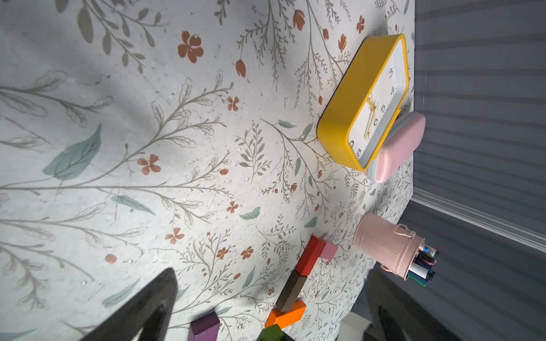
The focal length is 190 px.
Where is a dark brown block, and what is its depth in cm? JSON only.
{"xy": [289, 295], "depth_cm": 29.9}
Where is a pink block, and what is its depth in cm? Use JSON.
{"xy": [330, 249], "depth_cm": 34.3}
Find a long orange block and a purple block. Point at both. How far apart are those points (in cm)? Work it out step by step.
Long orange block: pixel (283, 318), depth ≈ 31.0 cm
Purple block: pixel (205, 326), depth ≈ 20.1 cm
Gap across the image ≈ 11.4 cm
Depth gap = 31.0 - 20.1 = 10.9 cm
Distance = √(gap across the image² + depth gap²) = √(11.4² + 10.9²) = 15.8 cm
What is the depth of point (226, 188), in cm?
17.9
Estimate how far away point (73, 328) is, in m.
0.133
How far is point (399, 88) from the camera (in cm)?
28.4
